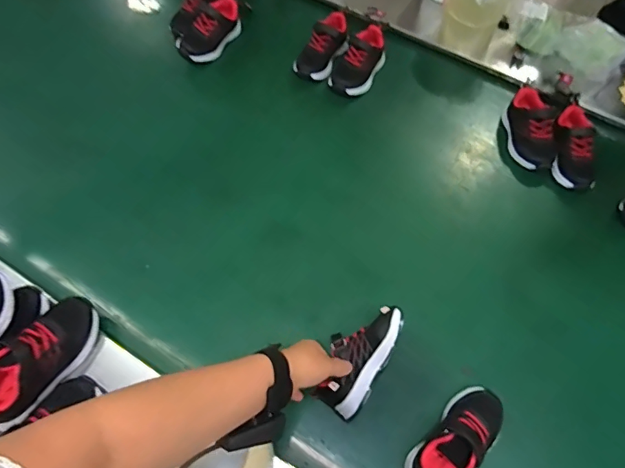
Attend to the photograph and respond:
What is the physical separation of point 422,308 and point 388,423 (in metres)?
0.17

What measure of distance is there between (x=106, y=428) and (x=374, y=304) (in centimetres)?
42.1

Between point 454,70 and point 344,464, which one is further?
point 454,70

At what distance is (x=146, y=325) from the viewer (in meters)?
0.68

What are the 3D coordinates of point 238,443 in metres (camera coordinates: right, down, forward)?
(-0.072, 0.208, 0.464)

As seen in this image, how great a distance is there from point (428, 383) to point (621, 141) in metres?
0.60

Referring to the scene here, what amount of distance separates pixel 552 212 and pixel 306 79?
1.655 ft

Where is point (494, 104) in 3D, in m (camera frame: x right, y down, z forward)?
(0.351, -0.251, 0.866)

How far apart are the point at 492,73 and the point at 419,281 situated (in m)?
0.48

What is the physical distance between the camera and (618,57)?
0.84m

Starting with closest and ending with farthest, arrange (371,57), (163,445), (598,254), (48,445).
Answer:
(48,445) < (163,445) < (598,254) < (371,57)

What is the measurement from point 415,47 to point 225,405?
2.590ft

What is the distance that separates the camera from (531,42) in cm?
87.1

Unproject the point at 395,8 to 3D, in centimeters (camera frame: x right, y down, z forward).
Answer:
(17.7, -47.8, 95.5)

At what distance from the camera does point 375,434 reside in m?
0.59

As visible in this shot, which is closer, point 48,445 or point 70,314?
point 48,445

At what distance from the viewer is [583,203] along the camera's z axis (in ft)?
2.46

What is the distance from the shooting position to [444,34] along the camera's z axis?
0.91 metres

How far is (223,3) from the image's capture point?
89.9 centimetres

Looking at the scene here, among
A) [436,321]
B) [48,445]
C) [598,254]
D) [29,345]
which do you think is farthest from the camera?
[598,254]

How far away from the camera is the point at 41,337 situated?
58.2cm

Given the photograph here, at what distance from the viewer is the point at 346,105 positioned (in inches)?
34.17

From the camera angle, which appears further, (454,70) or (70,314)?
(454,70)
